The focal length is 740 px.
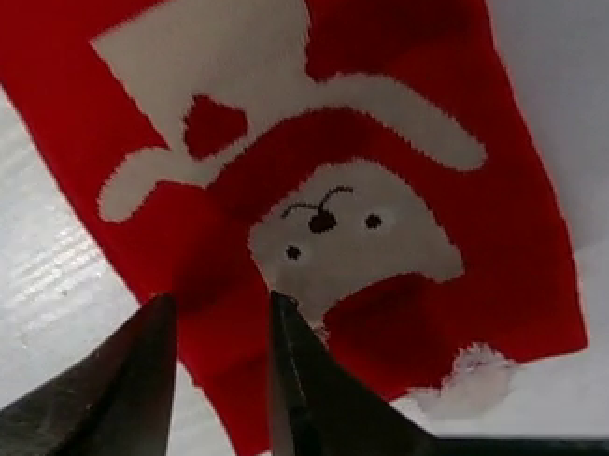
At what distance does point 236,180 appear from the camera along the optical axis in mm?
138

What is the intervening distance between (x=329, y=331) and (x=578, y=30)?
2.91 inches

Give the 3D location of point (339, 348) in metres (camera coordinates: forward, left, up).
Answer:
(0.154, -0.007, -0.025)

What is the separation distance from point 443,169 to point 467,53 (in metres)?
0.02

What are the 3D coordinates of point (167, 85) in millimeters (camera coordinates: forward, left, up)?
(127, 24, 25)

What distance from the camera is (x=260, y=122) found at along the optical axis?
131 mm

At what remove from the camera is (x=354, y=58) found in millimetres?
126

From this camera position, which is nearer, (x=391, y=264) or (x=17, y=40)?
(x=17, y=40)

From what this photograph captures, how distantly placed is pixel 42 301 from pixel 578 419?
129 mm

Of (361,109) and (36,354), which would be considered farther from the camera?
(36,354)

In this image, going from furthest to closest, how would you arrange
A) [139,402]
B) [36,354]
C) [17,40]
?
[36,354]
[17,40]
[139,402]

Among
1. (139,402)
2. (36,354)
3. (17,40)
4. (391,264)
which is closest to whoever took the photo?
(139,402)

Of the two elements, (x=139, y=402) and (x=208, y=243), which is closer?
(x=139, y=402)

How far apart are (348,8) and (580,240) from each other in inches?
2.82

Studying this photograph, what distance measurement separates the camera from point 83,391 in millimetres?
92

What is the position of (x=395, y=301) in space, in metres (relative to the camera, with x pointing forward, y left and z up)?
(0.150, -0.018, -0.015)

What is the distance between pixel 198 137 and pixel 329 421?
0.213 ft

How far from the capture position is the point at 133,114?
0.13 metres

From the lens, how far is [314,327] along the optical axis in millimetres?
154

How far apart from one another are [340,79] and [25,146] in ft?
0.21

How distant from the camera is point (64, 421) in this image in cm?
8.2

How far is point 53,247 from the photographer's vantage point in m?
0.15

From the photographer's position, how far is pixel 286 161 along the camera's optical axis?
0.444ft
